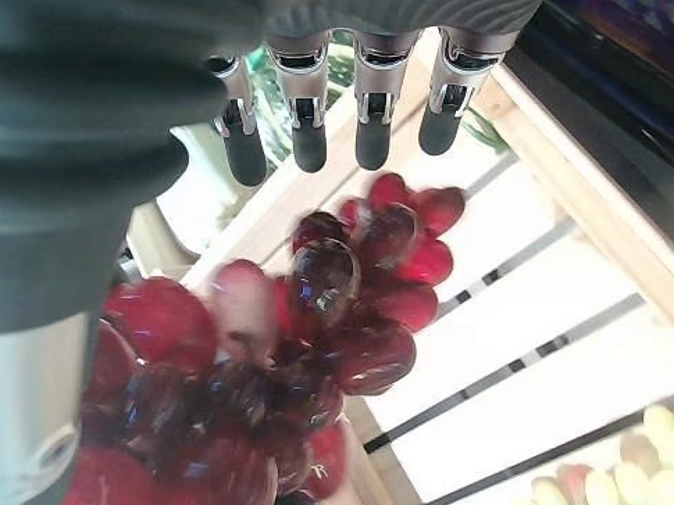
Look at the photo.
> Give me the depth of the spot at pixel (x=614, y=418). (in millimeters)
320 mm
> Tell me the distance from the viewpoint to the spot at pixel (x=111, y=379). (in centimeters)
10.7 cm
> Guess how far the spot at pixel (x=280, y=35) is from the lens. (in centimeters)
10.2 cm
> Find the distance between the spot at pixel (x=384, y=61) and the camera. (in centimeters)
12.7 cm
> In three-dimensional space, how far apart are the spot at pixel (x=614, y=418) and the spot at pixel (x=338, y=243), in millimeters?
303 mm
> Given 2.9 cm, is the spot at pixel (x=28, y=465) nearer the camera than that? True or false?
False
